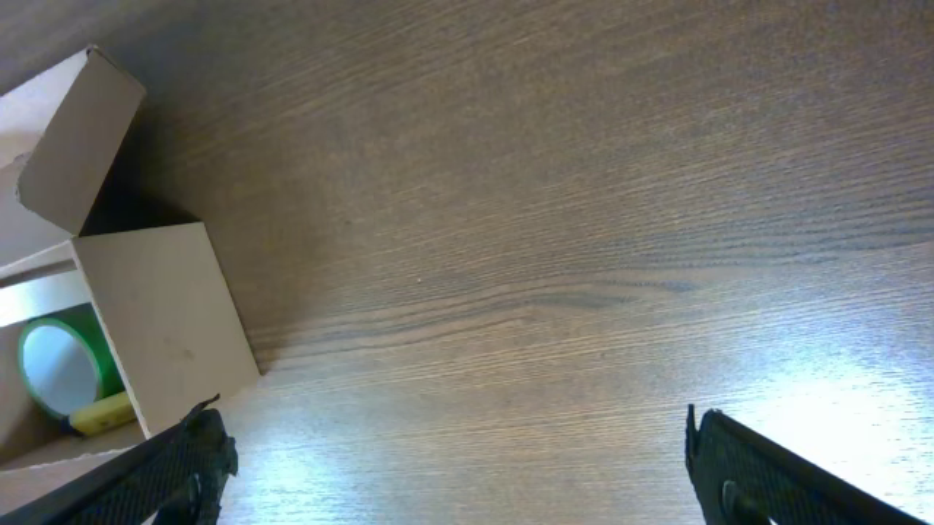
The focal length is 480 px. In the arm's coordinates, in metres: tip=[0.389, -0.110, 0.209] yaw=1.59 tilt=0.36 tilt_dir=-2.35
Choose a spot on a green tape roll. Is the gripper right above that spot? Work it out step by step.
Green tape roll: at (69, 372)
Spot straight below the gripper: (551, 258)
Gap right in the image ≈ -0.368 m
Gap up in the image ≈ -0.102 m
Image right, in the arm's axes = (cos(yaw), sin(yaw)) = (cos(1.59), sin(1.59)) = (-0.019, 1.000)
Image up, in the arm's axes = (-sin(yaw), cos(yaw)) = (-1.000, -0.019)
Move = gap right · image right + gap up · image up = -0.368 · (-0.019, 1.000) + (-0.102) · (-1.000, -0.019) = (0.109, -0.366) m
New position = tip + move = (0.389, -0.110) + (0.109, -0.366) = (0.498, -0.476) m
Distance to move = √(0.109² + (-0.366)²) = 0.382 m
Lined up (within 0.02 m)? 0.382 ≥ 0.02, so no
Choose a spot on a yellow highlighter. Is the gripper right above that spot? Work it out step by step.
Yellow highlighter: at (108, 413)
Spot straight below the gripper: (551, 258)
Gap right in the image ≈ -0.323 m
Gap up in the image ≈ -0.127 m
Image right, in the arm's axes = (cos(yaw), sin(yaw)) = (cos(1.59), sin(1.59)) = (-0.019, 1.000)
Image up, in the arm's axes = (-sin(yaw), cos(yaw)) = (-1.000, -0.019)
Move = gap right · image right + gap up · image up = -0.323 · (-0.019, 1.000) + (-0.127) · (-1.000, -0.019) = (0.133, -0.321) m
New position = tip + move = (0.389, -0.110) + (0.133, -0.321) = (0.522, -0.431) m
Distance to move = √(0.133² + (-0.321)²) = 0.347 m
Lined up (within 0.02 m)? 0.347 ≥ 0.02, so no
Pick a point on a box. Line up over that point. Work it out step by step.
Box: at (143, 271)
Spot straight below the gripper: (551, 258)
Gap right in the image ≈ -0.261 m
Gap up in the image ≈ -0.012 m
Image right, in the arm's axes = (cos(yaw), sin(yaw)) = (cos(1.59), sin(1.59)) = (-0.019, 1.000)
Image up, in the arm's axes = (-sin(yaw), cos(yaw)) = (-1.000, -0.019)
Move = gap right · image right + gap up · image up = -0.261 · (-0.019, 1.000) + (-0.012) · (-1.000, -0.019) = (0.017, -0.261) m
New position = tip + move = (0.389, -0.110) + (0.017, -0.261) = (0.406, -0.371) m
Distance to move = √(0.017² + (-0.261)²) = 0.262 m
Lined up before the move (within 0.02 m)? 0.262 ≥ 0.02, so no
